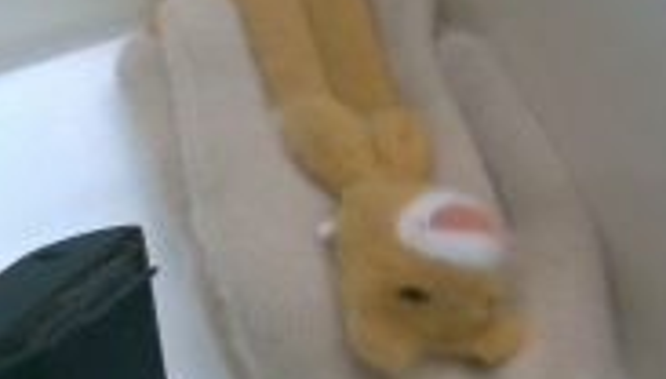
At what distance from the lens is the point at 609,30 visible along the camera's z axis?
15.6 centimetres

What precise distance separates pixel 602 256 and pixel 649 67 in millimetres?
48

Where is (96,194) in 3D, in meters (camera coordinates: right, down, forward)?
(-0.063, 0.002, 0.232)

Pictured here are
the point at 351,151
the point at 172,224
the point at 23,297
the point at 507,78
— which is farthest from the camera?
the point at 172,224

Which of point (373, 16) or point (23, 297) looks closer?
point (23, 297)

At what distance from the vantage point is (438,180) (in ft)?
0.616

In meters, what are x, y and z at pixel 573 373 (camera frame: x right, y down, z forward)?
(0.049, 0.038, 0.155)

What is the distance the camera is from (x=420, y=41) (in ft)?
0.695

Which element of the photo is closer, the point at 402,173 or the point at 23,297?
the point at 23,297

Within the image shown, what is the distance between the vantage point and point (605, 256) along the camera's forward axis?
0.180 metres

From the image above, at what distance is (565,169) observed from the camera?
0.186 m

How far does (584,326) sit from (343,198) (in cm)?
5.8

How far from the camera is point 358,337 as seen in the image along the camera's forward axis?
148 mm

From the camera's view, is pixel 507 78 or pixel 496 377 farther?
pixel 507 78

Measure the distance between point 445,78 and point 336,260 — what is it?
0.225 feet

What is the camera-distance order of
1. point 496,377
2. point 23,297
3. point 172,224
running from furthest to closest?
1. point 172,224
2. point 496,377
3. point 23,297

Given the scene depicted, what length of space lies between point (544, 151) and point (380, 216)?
0.054 m

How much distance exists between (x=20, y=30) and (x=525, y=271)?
162 mm

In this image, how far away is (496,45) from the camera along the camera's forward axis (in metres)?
0.206

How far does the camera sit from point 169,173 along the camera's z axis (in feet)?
0.684

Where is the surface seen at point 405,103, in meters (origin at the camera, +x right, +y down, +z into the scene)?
(0.019, -0.021, 0.202)

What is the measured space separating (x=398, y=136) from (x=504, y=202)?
0.030 meters

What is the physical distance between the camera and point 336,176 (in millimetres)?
174
